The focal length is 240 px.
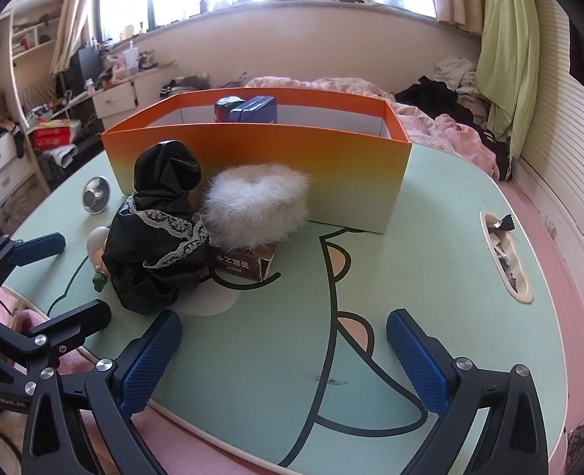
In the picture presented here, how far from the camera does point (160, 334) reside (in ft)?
0.288

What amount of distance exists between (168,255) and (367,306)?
113 millimetres

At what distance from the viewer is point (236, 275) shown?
5.81 inches

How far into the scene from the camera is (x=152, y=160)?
0.109 meters

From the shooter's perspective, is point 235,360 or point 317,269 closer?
point 235,360

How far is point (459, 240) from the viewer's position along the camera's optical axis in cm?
17.5

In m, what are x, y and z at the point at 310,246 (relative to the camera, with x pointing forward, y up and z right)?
(0.168, -0.006, 0.013)

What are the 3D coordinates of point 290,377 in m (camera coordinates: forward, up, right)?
(0.104, -0.068, 0.000)

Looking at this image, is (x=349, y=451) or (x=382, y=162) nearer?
(x=349, y=451)

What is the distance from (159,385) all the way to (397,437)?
0.404 ft

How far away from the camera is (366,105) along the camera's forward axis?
226mm

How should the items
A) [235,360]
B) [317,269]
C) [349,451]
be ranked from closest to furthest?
[349,451]
[235,360]
[317,269]

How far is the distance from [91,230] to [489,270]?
1.164 feet

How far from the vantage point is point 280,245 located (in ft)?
0.549

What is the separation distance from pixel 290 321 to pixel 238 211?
0.065 metres

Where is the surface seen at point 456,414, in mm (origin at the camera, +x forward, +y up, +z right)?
(41, -47, 45)

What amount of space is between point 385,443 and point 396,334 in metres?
0.057

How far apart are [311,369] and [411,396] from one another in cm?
5.7

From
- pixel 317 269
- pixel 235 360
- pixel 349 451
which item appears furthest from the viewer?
pixel 317 269

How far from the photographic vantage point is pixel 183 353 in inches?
4.32

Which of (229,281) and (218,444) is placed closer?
(218,444)

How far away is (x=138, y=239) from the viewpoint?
0.101 meters

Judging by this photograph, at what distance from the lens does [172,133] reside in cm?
14.8
